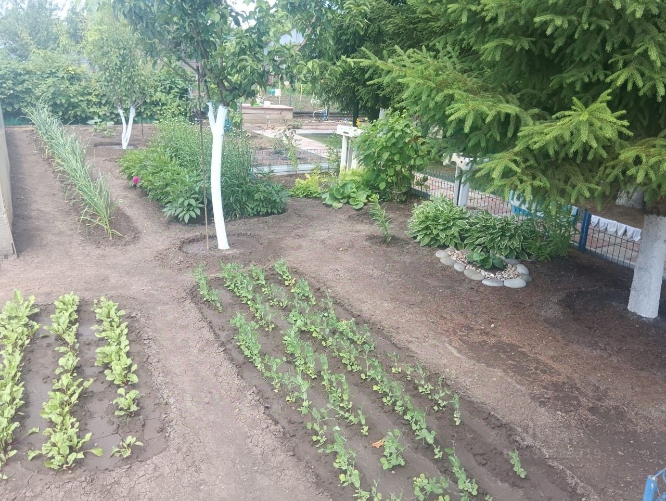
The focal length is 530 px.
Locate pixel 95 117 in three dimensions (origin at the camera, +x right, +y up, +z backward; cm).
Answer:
(-840, 470, -1878)

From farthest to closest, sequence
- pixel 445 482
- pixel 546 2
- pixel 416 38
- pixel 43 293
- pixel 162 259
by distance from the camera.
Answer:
1. pixel 416 38
2. pixel 162 259
3. pixel 43 293
4. pixel 546 2
5. pixel 445 482

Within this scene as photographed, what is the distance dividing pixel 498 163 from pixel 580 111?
60 centimetres

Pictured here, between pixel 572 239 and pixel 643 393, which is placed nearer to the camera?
pixel 643 393

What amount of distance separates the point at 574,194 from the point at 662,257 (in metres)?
2.08

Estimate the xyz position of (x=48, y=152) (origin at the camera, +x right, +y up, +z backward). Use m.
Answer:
(-6.69, 2.31, -12.44)

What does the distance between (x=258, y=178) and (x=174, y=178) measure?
144 centimetres

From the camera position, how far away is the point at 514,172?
393 centimetres

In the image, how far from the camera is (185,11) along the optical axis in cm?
602

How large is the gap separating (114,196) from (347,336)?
6.47m

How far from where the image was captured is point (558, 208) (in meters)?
5.64

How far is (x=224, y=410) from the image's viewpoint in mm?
3871

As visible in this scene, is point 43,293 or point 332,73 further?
point 332,73

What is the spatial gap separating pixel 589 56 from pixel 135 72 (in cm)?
1144

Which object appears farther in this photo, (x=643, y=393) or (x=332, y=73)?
(x=332, y=73)

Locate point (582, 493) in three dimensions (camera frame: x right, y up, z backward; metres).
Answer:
(1.47, -1.43, -3.11)

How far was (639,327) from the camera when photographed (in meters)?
5.09

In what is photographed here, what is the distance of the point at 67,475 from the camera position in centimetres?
323

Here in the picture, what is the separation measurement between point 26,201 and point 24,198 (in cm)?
21

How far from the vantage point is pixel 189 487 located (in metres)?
3.16

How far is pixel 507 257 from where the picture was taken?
6.78 metres

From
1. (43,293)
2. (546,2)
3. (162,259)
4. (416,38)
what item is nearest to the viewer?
(546,2)

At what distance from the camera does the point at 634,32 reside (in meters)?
3.75
